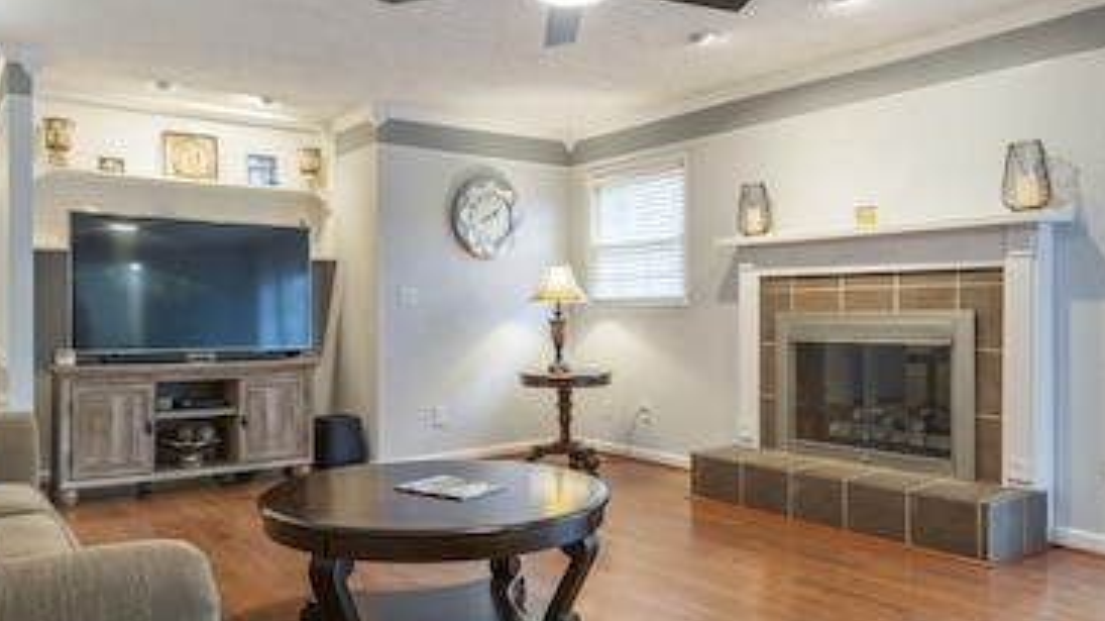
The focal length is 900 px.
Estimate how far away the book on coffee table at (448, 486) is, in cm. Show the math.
Edge pixels: (395, 487), (501, 488)
Real size ≈ 32.4 cm
Size in pixels = √((501 − 395)² + (488 − 487)²) = 106 px
Depth = focal length × real size ÷ size in pixels = 900 × 32.4 ÷ 106 = 275.1 cm
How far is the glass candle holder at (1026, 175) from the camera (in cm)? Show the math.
Edge pixels: (1027, 138), (1027, 212)
Real size ≈ 30.9 cm
Size in pixels = 212 − 138 = 74 px
Depth = focal length × real size ÷ size in pixels = 900 × 30.9 ÷ 74 = 375.8 cm
